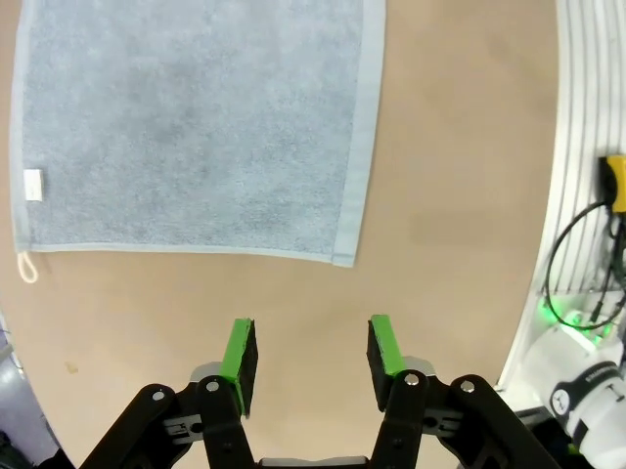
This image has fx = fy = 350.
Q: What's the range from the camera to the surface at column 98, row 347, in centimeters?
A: 32.6 cm
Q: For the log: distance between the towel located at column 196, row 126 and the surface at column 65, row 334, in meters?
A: 0.279 m
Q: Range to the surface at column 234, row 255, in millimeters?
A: 292 mm
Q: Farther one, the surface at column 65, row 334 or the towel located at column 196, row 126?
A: the surface at column 65, row 334
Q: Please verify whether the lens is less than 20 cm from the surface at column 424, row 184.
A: no
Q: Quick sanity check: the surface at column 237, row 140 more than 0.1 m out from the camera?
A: yes
